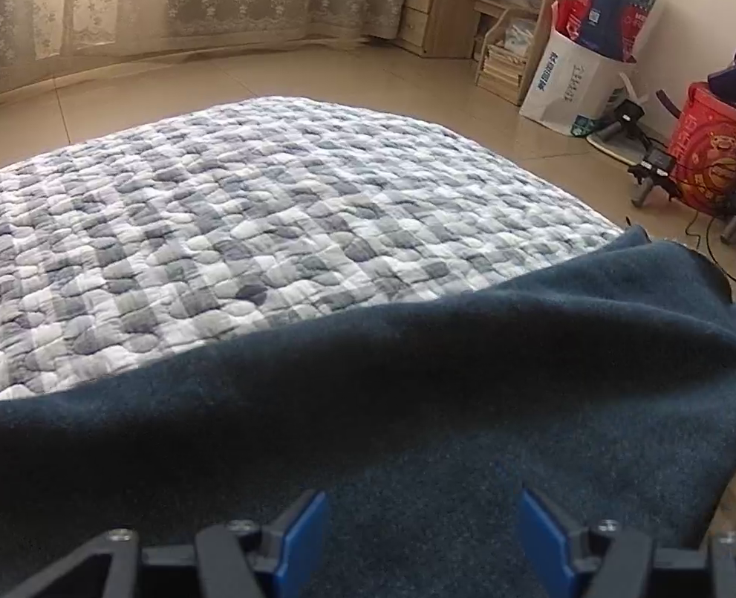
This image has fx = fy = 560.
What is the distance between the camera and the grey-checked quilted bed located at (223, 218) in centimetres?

about 32.2 cm

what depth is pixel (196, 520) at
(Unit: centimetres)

about 16.3 cm

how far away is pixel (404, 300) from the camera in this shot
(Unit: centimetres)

about 27.7 cm

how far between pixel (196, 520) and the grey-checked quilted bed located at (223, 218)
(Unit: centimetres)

about 20.0 cm

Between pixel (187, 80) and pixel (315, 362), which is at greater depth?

pixel (187, 80)

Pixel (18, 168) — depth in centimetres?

about 37.5 cm

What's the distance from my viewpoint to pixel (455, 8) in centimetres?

about 212.7 cm

